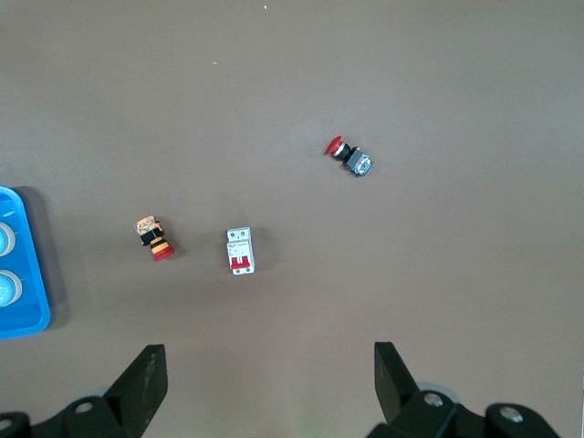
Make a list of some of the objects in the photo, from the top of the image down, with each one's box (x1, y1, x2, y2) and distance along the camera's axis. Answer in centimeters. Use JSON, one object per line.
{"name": "blue plastic tray", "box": [0, 186, 50, 339], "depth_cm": 63.9}
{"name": "orange toy figure", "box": [134, 215, 175, 262], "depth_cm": 60.7}
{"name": "white circuit breaker", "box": [227, 227, 255, 275], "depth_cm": 58.5}

